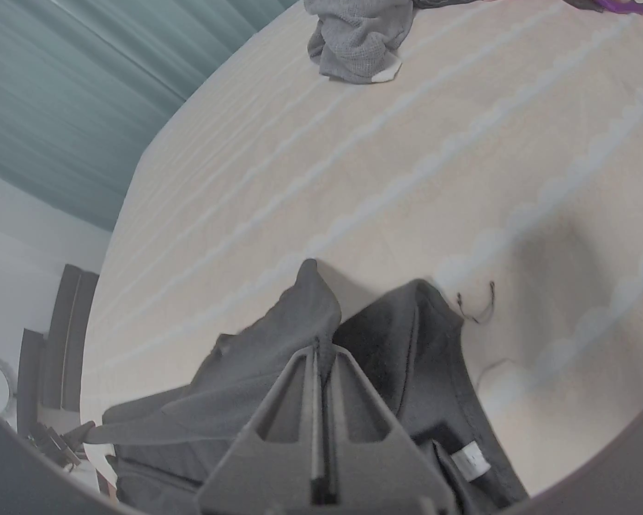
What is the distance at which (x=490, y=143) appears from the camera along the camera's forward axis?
14.2 cm

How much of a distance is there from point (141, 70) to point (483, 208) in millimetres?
1683

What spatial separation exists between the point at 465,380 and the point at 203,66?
1.602 m

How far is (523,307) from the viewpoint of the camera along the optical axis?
112 mm

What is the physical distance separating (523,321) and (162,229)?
0.539m

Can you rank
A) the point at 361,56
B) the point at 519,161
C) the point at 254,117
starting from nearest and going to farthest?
the point at 519,161 < the point at 361,56 < the point at 254,117

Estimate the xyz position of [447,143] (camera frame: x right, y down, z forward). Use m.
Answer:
(0.100, -0.087, 0.162)

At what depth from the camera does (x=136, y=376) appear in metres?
0.321

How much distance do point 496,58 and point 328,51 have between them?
0.199 m

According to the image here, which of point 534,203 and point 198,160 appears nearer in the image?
point 534,203

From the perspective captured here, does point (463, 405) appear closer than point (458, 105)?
Yes

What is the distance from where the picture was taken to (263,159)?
289 millimetres

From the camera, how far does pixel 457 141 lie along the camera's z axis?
6.20 inches

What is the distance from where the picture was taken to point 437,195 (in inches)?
6.19

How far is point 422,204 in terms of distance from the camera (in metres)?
0.162

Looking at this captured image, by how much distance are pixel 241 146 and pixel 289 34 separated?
41.7 cm

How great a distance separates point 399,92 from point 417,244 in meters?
0.165

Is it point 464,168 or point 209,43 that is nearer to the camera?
point 464,168

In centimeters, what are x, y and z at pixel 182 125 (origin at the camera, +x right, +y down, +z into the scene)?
(-49.5, -45.3, 69.0)

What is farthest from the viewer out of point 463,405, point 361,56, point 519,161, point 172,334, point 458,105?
point 172,334

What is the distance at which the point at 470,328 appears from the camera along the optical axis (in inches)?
4.94

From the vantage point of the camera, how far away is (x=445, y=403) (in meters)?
0.108

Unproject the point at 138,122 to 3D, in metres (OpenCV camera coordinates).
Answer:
(-1.192, -0.837, 1.150)
